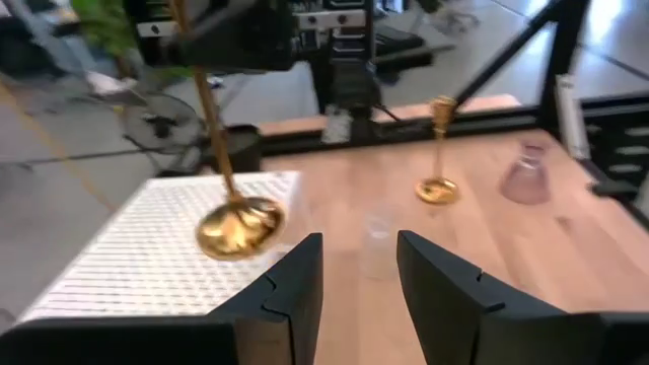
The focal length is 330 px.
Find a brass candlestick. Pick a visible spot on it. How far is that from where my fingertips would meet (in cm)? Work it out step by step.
Where the fingertips would meet: pixel (357, 243), depth ≈ 11.0 cm
Brass candlestick: pixel (436, 189), depth ≈ 53.9 cm
Ahead = object depth − fingertip depth = 53.9 − 11.0 = 42.9 cm
Right of the fingertips ≈ 16.9 cm
Down from the fingertips ≈ -1.4 cm
Total distance = √(ahead² + right² + down²) = √(42.9² + 16.9² + (-1.4)²) = 46.1 cm
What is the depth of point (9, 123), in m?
3.915
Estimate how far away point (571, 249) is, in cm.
41.7
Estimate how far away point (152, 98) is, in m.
2.409
